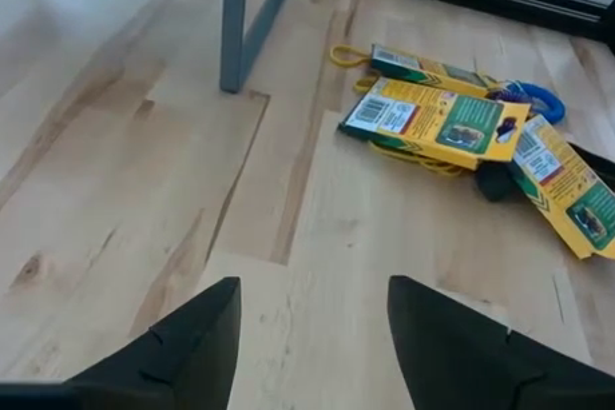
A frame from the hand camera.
<question>Advance the TCP 400 millimetres along its approach direction: would it remain short of the cardboard boxes located at (439, 116)? (yes/no)</question>
<answer>No.</answer>
<question>The cardboard boxes located at (439, 116) sideways from the fingers: how far in millimeters? Spell it out.</question>
<answer>Right one hundred five millimetres.</answer>
<question>For the outermost box located at (580, 199), what's the left/right correction for the gripper in millimeters? Spell it out.</question>
<answer>Right one hundred ninety-five millimetres.</answer>
<question>What forward advance puts the fingertips level with the outermost box located at (580, 199) in millimeters? Spell it out.</question>
<answer>One hundred eighty-three millimetres.</answer>
<question>As viewed from the wrist camera, by how much is the cardboard boxes located at (439, 116) above or below the gripper's line in millimeters? Spell it out.</question>
<answer>Up seventeen millimetres.</answer>
